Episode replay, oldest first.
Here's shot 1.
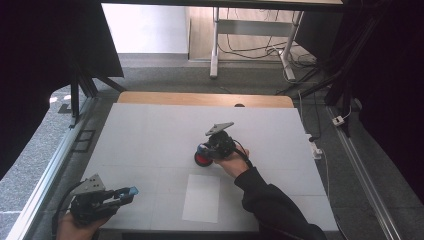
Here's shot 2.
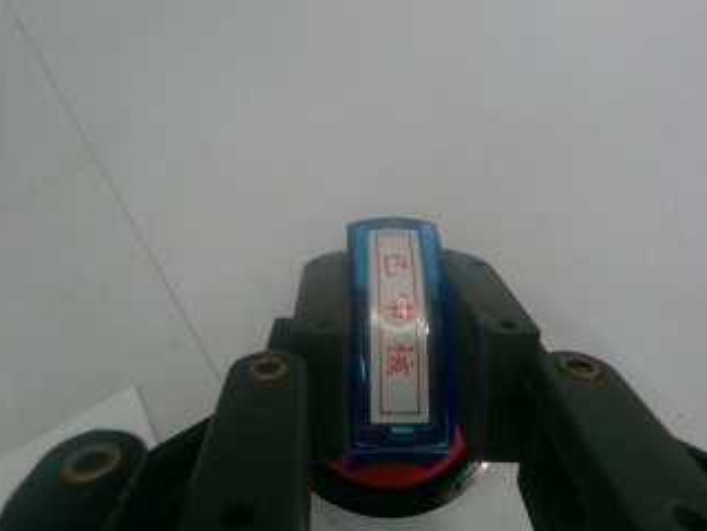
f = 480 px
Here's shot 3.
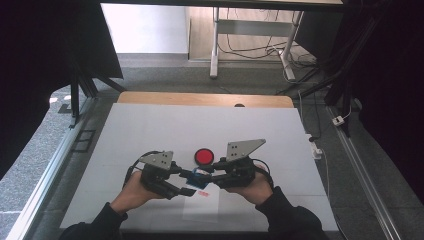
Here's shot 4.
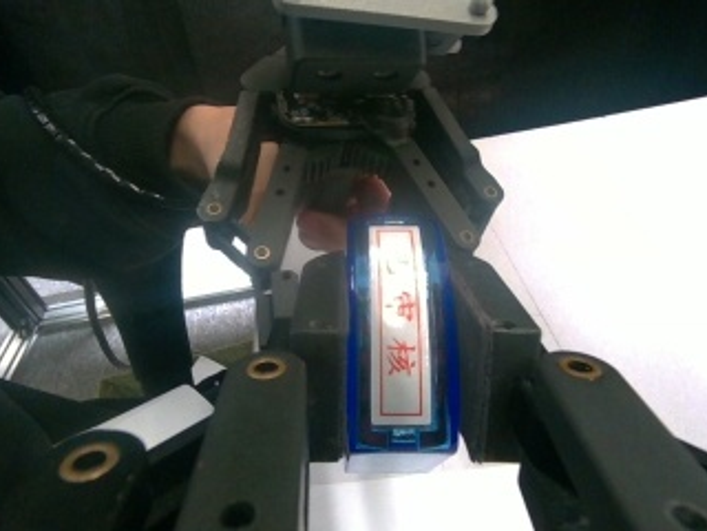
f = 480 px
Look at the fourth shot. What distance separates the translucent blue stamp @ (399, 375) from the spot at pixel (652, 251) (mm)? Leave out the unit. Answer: 346
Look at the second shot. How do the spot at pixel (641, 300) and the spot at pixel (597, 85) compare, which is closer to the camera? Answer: spot at pixel (641, 300)
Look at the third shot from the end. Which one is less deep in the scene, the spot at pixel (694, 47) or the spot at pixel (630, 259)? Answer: spot at pixel (630, 259)
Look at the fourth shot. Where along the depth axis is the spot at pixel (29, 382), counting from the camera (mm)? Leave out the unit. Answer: 1278
